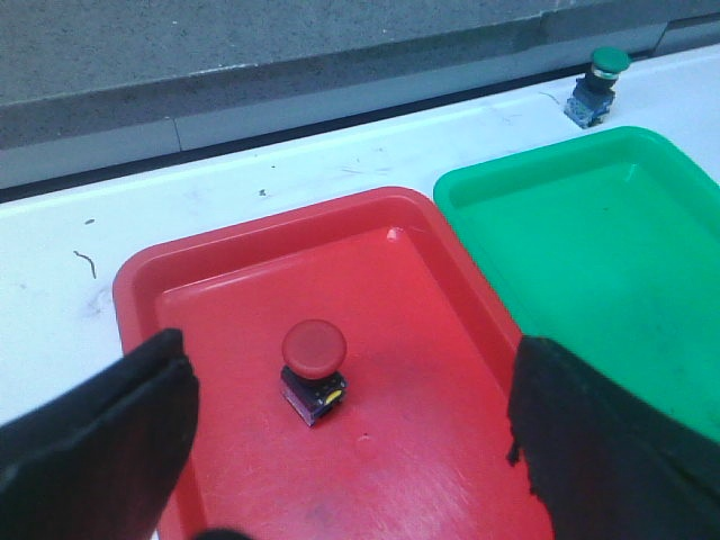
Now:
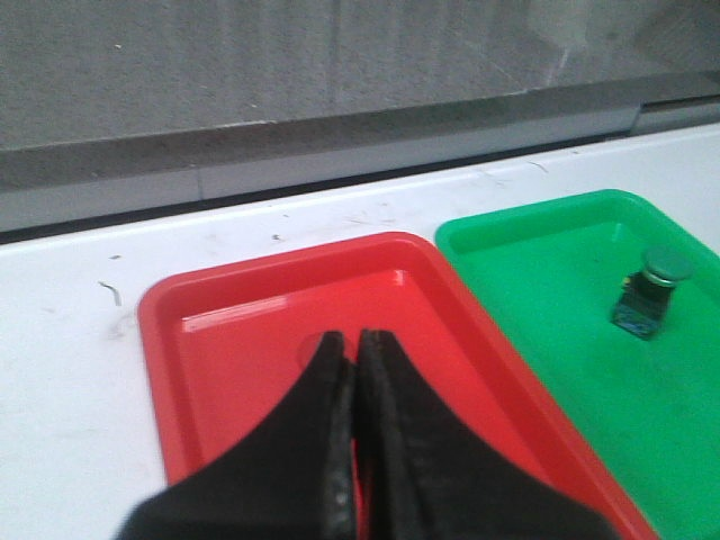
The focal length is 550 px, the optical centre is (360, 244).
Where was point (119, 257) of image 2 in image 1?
[95, 221]
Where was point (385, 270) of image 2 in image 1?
[379, 228]
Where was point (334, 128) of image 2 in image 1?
[322, 68]
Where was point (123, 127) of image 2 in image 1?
[84, 79]
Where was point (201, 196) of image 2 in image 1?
[182, 147]
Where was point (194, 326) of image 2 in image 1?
[176, 299]
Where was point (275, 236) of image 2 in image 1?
[261, 192]
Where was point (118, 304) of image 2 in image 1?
[94, 276]
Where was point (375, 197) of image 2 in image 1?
[370, 141]
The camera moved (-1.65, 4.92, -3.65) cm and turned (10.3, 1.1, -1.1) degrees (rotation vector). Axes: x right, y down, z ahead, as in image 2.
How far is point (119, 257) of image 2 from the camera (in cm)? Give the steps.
In image 1: (95, 221)
Lens distortion: small
Without the rotation = (95, 221) rotated by (-10.3, -1.1, 1.1) degrees = (79, 315)
Parallax in y = 315 - 257 = 58 px
Pixels from centre = 315 - 244 = 71 px
Depth = (focal length · move down - pixels from centre · move ahead) / parallax = (550 · 4.92 - 71 · (-3.65)) / 58 = (2706 - (-259.15)) / 58 = 2965.15 / 58 = 51.1 cm
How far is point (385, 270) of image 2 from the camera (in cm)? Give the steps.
In image 1: (379, 228)
Lens distortion: small
Without the rotation = (379, 228) rotated by (-10.3, -1.1, 1.1) degrees = (368, 328)
Parallax in y = 328 - 270 = 58 px
Pixels from centre = 328 - 244 = 84 px
Depth = (focal length · move down - pixels from centre · move ahead) / parallax = (550 · 4.92 - 84 · (-3.65)) / 58 = (2706 - (-306.6)) / 58 = 3012.6 / 58 = 51.9 cm
